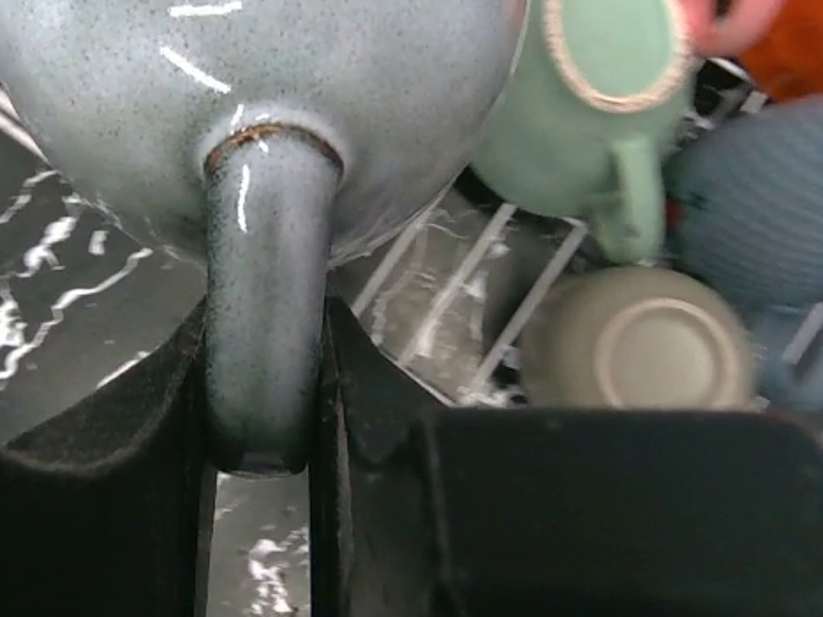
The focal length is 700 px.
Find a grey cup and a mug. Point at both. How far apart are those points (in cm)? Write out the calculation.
Grey cup: at (251, 7), depth ≈ 9.6 cm
Mug: at (584, 122), depth ≈ 21.2 cm
Gap across the image ≈ 9.2 cm
Depth gap = 21.2 - 9.6 = 11.6 cm
Straight-line distance = √(gap across the image² + depth gap²) = √(9.2² + 11.6²) = 14.8 cm
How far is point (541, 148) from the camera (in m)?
0.228
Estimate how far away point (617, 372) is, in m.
0.204
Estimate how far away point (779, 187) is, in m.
0.192
